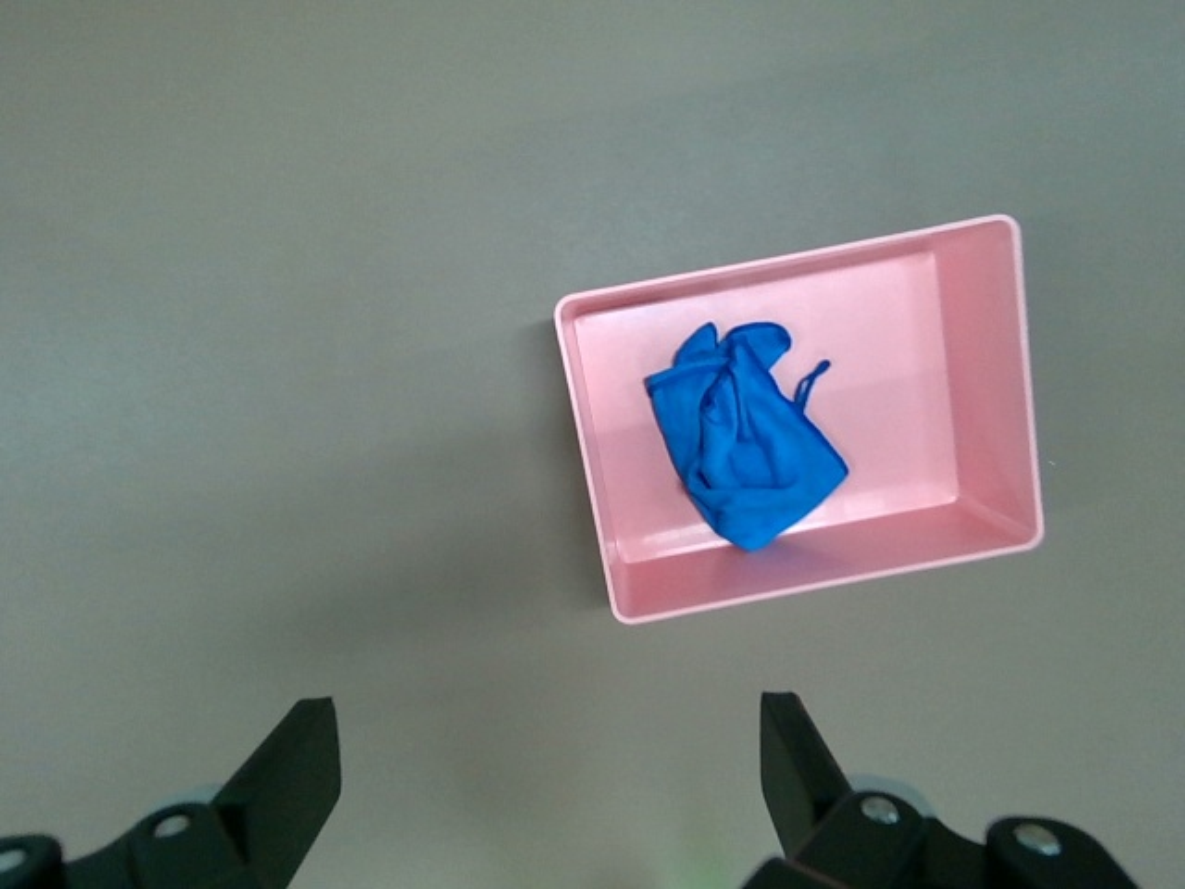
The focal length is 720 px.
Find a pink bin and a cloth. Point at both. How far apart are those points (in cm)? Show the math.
Pink bin: at (915, 315), depth ~ 58.6 cm
Cloth: at (754, 463), depth ~ 58.5 cm
Gap in the image plane ~ 18.0 cm
Depth gap = 58.6 - 58.5 = 0.1 cm
Total distance = sqrt(gap in the image plane**2 + depth gap**2) = sqrt(18.0**2 + 0.1**2) = 18.0 cm
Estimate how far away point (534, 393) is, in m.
0.59
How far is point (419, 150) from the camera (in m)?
0.56
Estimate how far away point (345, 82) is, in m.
0.55
